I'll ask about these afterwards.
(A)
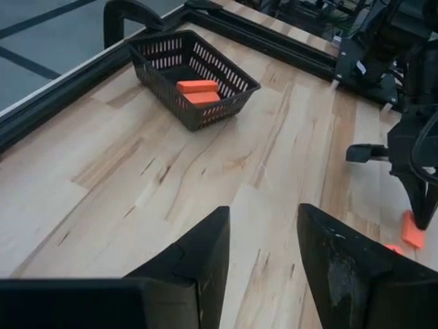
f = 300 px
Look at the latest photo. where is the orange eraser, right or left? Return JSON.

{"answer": "right"}

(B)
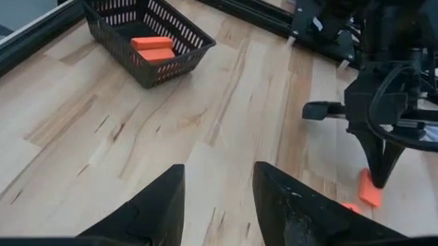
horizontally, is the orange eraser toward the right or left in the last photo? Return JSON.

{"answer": "right"}

